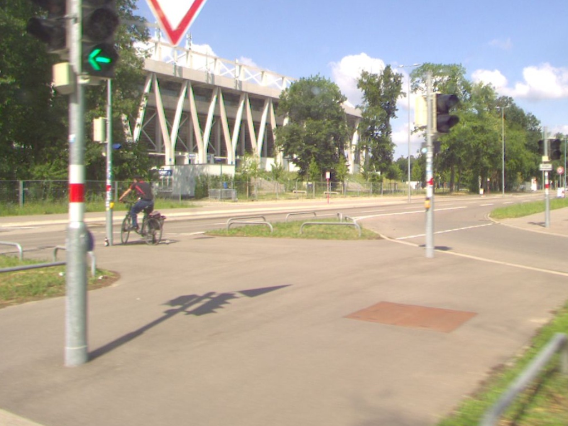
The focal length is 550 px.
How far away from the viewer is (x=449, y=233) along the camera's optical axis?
55.0 feet

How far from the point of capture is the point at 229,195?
202 ft

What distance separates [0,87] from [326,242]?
3592cm

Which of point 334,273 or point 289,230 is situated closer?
point 334,273

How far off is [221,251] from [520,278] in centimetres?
643

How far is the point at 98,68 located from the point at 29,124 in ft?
141

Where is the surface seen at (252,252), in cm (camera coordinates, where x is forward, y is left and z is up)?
(1187, 62, -80)

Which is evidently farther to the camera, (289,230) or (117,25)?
(289,230)

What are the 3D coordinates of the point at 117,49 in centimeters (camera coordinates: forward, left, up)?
(468, 135, 130)

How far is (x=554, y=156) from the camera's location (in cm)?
1814

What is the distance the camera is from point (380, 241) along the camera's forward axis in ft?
46.4

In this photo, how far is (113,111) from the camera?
48.6ft

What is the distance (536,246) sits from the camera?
12.5m

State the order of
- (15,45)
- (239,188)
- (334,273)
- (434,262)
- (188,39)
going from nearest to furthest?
(188,39)
(334,273)
(434,262)
(15,45)
(239,188)

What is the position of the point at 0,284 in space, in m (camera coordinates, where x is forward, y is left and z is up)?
(8.09, 3.76, -0.91)

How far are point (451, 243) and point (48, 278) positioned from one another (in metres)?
8.98

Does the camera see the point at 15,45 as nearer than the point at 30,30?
No

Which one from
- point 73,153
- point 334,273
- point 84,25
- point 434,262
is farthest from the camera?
point 73,153

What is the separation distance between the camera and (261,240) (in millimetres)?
14950

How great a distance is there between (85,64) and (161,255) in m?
7.62

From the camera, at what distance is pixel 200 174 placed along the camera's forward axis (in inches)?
2551

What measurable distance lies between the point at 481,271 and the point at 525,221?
14989 millimetres

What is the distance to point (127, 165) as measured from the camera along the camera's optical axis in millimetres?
45914
